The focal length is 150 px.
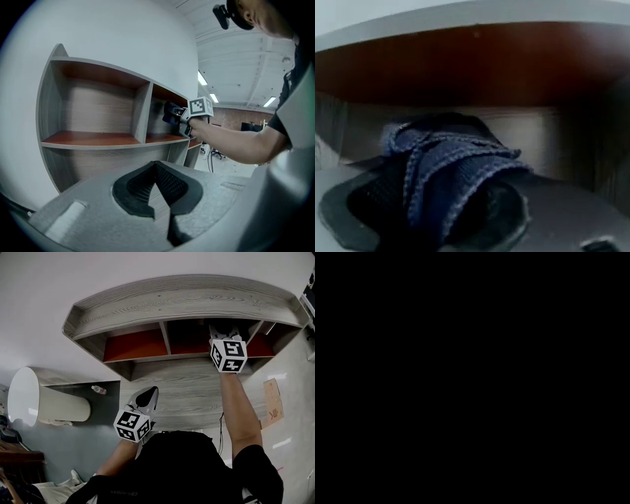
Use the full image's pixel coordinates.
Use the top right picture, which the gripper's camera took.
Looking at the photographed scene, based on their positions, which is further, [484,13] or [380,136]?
[380,136]

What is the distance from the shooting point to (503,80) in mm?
93

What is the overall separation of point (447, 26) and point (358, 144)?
0.708ft

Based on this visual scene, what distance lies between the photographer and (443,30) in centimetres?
4.2

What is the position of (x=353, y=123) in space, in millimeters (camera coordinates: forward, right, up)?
(181, -174, -7)

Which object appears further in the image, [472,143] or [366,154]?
[366,154]

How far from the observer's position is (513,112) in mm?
172

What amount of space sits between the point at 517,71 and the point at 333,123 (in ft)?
0.759

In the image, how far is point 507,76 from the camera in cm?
8.7

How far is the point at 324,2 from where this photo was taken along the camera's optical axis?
8.51 inches

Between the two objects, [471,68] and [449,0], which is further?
[449,0]

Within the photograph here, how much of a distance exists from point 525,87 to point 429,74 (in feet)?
0.230

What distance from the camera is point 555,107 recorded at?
0.553ft

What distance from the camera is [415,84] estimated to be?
100 millimetres

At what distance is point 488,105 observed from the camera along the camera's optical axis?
6.58 inches

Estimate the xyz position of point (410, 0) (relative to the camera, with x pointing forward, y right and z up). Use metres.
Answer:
(0.197, -0.105, 0.230)

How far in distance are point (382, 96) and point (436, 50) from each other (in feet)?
0.381
